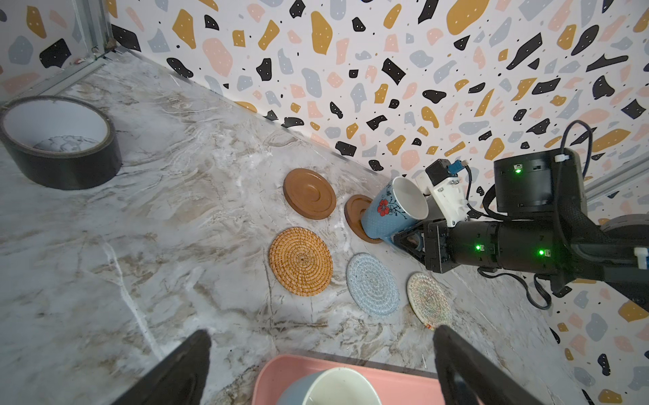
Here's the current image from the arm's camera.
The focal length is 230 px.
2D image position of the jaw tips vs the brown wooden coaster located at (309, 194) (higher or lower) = lower
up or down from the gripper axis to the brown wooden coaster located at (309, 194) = down
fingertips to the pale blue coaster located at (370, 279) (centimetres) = 32.0
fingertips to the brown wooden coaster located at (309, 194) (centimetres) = 35.4
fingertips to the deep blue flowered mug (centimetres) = 30.7
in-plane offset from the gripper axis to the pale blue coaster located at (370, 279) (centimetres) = 9.1 to the right / 18.6 down
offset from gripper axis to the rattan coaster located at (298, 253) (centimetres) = 3.0 to the left / 12.7 down
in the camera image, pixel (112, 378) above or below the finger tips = below
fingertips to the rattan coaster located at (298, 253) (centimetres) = 26.7
